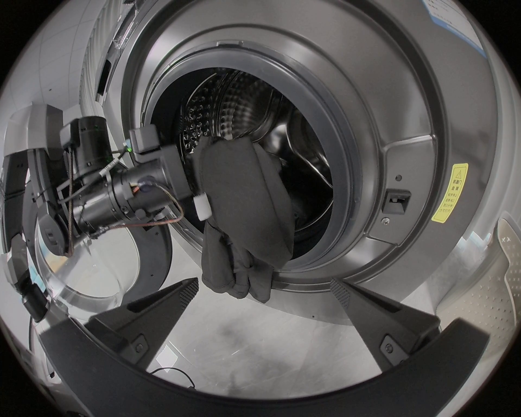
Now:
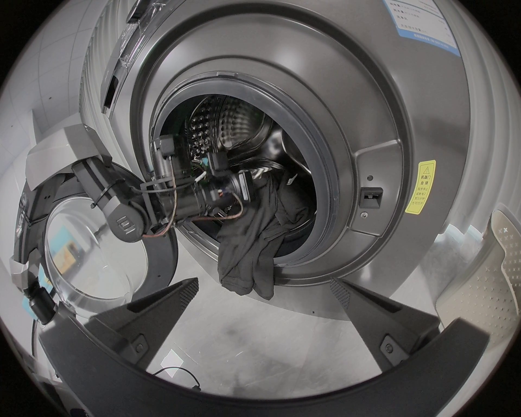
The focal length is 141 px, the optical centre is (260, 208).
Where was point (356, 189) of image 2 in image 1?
[381, 190]
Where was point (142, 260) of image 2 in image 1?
[134, 259]
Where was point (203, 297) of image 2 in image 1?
[199, 296]
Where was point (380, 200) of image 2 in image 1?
[405, 205]
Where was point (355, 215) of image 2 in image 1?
[375, 221]
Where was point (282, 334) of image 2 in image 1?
[279, 337]
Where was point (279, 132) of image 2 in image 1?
[284, 124]
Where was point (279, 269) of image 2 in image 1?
[277, 273]
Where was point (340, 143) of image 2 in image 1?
[368, 132]
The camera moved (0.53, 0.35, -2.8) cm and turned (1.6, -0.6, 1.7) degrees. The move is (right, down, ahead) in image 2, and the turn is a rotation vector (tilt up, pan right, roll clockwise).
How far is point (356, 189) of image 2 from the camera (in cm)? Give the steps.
In image 1: (381, 190)
Lens distortion: too large to triangulate
Estimated depth ≈ 11.9 cm
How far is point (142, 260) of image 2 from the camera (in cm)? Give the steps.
In image 1: (134, 259)
Lens distortion: too large to triangulate
Estimated depth ≈ 28.0 cm
